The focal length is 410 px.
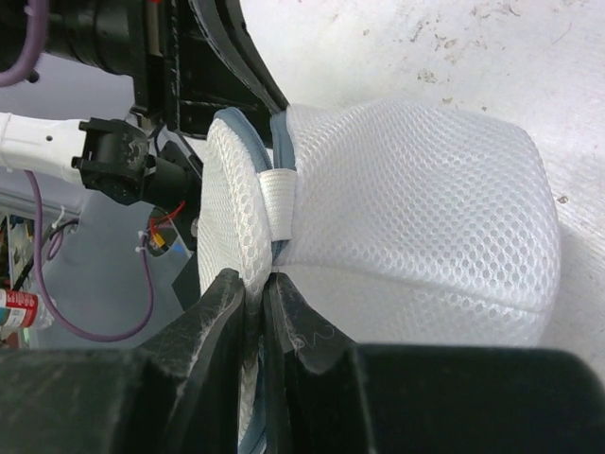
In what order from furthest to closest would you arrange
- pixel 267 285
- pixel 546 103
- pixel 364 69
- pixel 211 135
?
1. pixel 364 69
2. pixel 546 103
3. pixel 211 135
4. pixel 267 285

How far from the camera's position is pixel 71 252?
754 millimetres

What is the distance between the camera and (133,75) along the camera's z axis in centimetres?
23.8

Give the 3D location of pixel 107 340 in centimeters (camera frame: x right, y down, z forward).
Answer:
(-28.9, 16.8, 58.1)

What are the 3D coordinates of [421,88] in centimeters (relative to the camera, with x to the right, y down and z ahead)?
(10.5, -12.4, 37.9)

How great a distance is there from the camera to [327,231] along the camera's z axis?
164 millimetres

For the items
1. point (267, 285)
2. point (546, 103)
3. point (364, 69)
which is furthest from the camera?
point (364, 69)

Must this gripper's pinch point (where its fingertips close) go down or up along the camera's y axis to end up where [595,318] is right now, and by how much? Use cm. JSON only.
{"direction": "down", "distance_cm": 3.7}

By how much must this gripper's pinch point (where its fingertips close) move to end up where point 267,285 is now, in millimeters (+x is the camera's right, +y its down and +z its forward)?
(7, 0, -23)

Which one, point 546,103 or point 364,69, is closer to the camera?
point 546,103

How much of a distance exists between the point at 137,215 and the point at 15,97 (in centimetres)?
29.1

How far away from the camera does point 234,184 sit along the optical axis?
13.6 centimetres

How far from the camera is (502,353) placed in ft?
0.117

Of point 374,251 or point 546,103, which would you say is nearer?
point 374,251

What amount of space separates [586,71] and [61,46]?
357mm

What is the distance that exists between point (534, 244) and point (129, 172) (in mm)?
418

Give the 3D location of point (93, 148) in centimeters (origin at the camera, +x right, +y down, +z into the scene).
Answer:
(-23.9, -8.9, 44.5)

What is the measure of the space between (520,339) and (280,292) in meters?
0.108

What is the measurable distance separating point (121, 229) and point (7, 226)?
2.183 feet

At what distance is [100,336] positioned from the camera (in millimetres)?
591

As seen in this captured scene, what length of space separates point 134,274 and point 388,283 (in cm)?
51.4

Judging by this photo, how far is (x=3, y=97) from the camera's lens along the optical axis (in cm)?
62.3

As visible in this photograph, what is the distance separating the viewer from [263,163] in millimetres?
142

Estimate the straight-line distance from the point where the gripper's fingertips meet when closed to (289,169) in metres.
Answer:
0.041

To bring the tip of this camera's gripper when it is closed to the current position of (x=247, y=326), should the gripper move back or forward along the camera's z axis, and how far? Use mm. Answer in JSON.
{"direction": "back", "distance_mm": 25}

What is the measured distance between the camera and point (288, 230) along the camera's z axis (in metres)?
0.148

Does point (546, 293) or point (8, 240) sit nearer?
point (546, 293)
